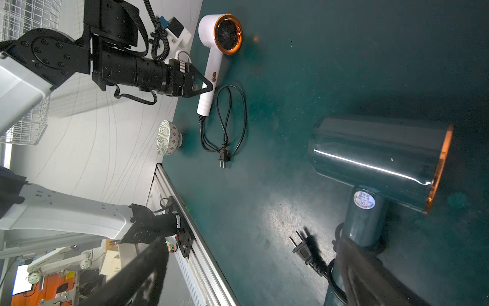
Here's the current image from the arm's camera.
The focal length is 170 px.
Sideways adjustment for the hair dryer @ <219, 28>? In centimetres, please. left: 7.6
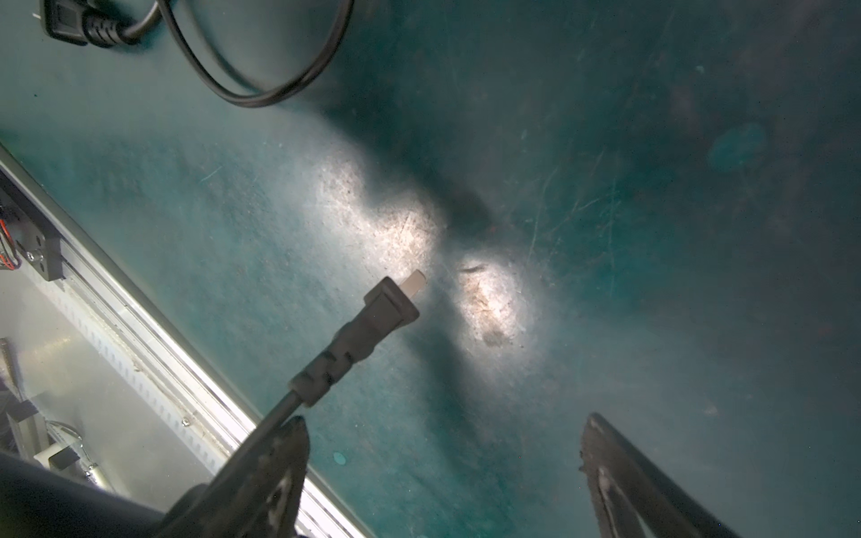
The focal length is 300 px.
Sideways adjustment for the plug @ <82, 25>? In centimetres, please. left: 21.1
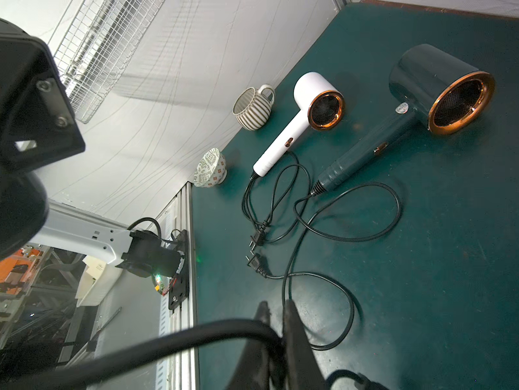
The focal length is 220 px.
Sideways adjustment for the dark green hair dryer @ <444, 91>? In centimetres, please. right: 19.9
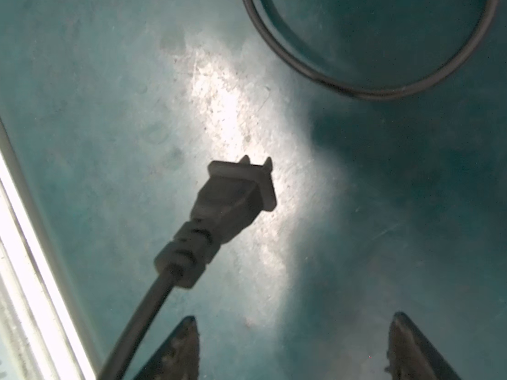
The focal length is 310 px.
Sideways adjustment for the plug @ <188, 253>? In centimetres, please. left: 2.9
